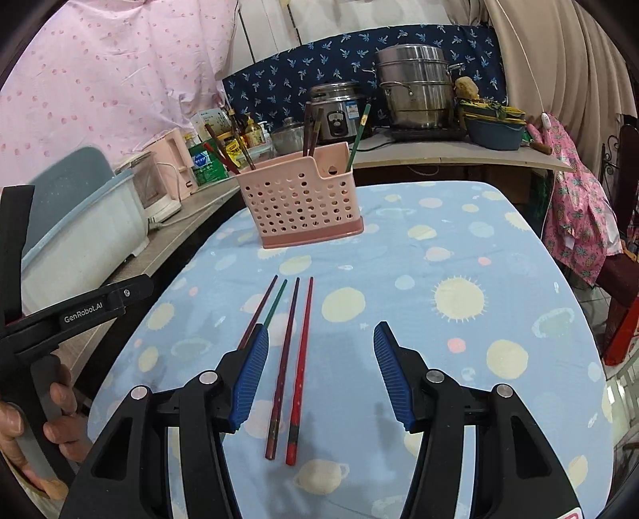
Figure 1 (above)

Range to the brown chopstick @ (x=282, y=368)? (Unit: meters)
0.238 m
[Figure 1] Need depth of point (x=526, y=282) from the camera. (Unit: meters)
0.229 m
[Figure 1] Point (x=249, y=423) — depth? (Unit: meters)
0.195 m
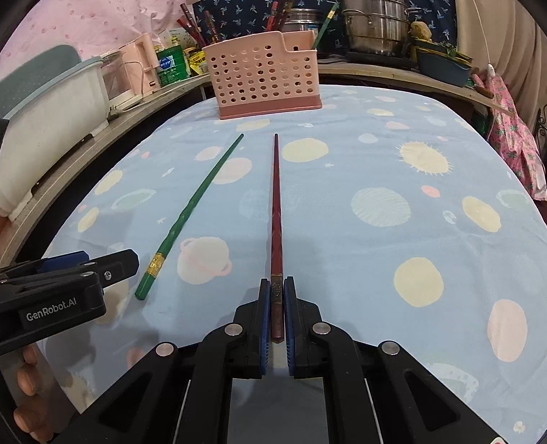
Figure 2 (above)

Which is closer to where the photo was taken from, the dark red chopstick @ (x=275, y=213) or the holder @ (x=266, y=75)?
The dark red chopstick
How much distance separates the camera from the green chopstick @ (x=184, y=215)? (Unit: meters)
0.187 m
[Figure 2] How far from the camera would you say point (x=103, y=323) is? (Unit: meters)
0.122 m
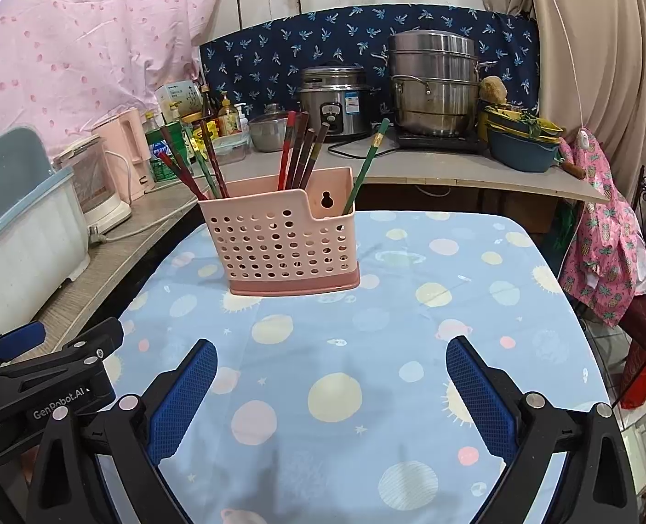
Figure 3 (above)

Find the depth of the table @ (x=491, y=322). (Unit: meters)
0.286 m
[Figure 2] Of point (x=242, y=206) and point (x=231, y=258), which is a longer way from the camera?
Point (x=242, y=206)
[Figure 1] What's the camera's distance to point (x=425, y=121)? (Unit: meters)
0.682 m
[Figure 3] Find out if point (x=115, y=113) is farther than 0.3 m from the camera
Yep
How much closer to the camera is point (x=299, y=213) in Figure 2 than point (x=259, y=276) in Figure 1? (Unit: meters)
0.209 m
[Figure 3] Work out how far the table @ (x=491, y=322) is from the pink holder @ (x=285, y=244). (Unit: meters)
0.263 m
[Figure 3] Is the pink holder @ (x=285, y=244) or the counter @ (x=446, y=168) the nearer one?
The pink holder
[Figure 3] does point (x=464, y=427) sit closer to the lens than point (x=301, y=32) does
Yep
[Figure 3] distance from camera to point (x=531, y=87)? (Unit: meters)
0.688 m
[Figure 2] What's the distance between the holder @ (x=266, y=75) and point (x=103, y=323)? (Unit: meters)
0.381 m
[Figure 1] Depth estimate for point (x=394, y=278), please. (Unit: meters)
0.302 m
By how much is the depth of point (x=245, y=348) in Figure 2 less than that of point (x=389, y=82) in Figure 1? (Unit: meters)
0.564 m
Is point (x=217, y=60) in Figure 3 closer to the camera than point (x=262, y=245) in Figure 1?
Nope
